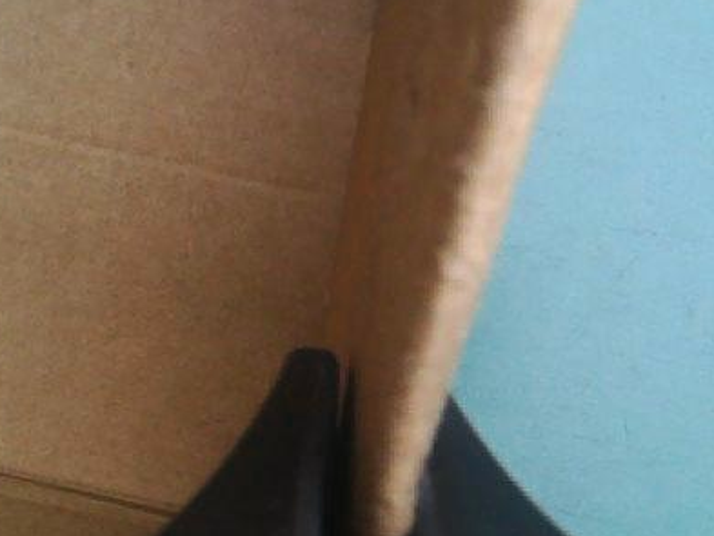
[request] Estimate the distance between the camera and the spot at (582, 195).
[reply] ~260 mm
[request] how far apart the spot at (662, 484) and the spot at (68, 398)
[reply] ~168 mm
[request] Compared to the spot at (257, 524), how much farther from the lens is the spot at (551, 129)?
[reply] ~177 mm
